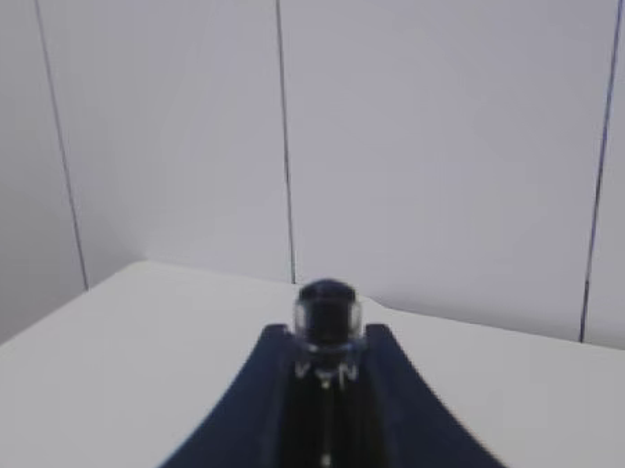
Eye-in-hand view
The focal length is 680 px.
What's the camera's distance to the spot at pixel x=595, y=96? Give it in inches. 27.8 inches
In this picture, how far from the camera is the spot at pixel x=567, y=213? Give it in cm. 77.9 centimetres
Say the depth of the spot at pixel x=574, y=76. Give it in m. 0.704 metres
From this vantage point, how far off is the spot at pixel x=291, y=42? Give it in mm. 847 millimetres
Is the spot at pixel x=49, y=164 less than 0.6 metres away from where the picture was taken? No
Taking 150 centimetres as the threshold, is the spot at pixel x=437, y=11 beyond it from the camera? No
